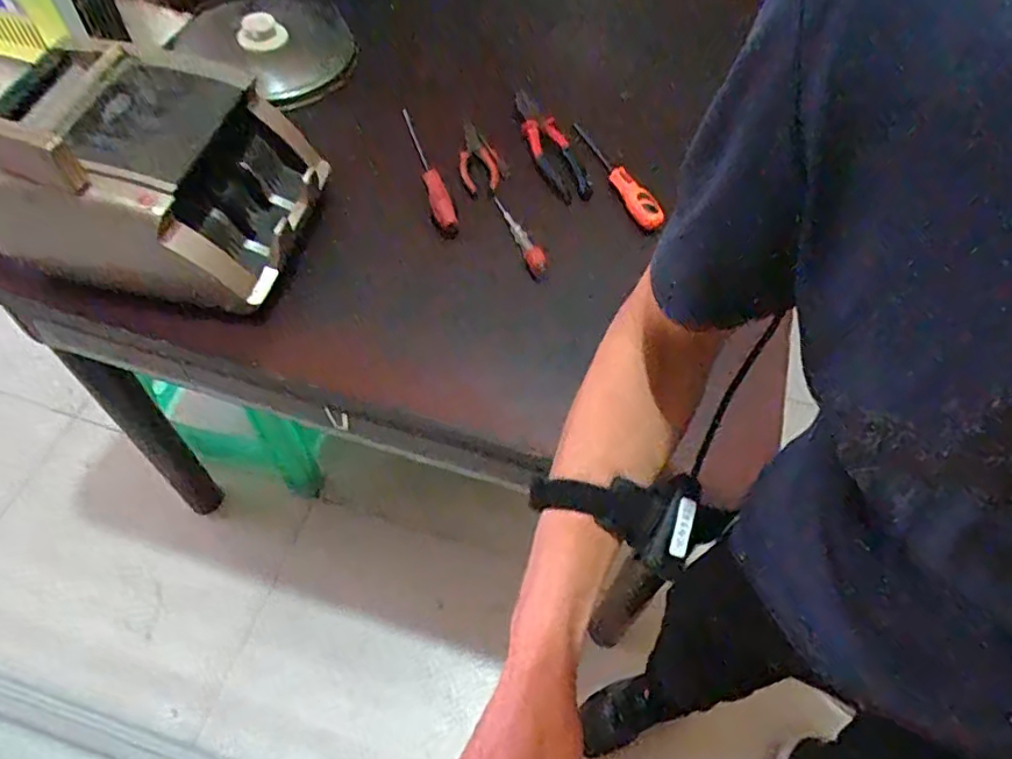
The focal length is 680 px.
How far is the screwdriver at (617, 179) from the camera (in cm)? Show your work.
Edges: (576, 122), (657, 230)
True size across the line of sight ≈ 18.1 cm
Apparent size = √((657 - 576)² + (230 - 122)²) = 135 px
Depth = focal length × true size / apparent size = 680 × 18.1 / 135 = 91.2 cm
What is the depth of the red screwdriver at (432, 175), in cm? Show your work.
Edges: (407, 110), (442, 233)
True size across the line of sight ≈ 16.9 cm
Apparent size = √((442 - 407)² + (233 - 110)²) = 128 px
Depth = focal length × true size / apparent size = 680 × 16.9 / 128 = 89.8 cm
